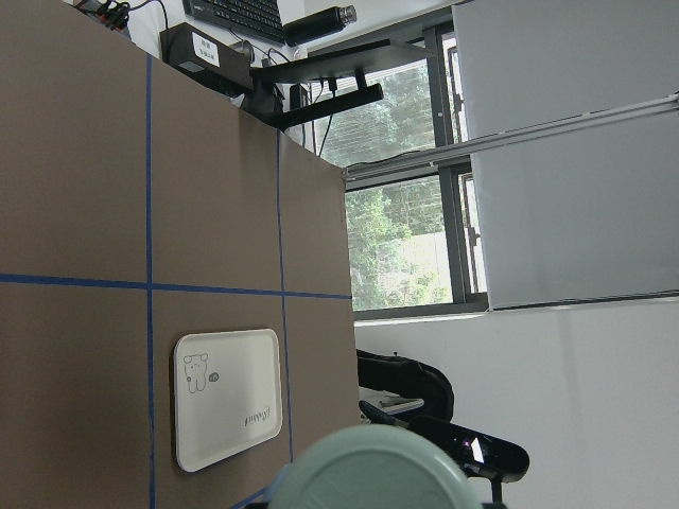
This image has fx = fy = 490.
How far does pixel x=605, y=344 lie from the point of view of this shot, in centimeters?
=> 182.6 cm
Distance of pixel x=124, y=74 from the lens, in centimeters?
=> 77.5 cm
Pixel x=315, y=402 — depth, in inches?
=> 45.4 in
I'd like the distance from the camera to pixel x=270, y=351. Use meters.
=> 1.021 m
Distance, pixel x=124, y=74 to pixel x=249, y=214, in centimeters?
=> 35.2 cm
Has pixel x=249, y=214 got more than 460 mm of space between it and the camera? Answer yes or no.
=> yes
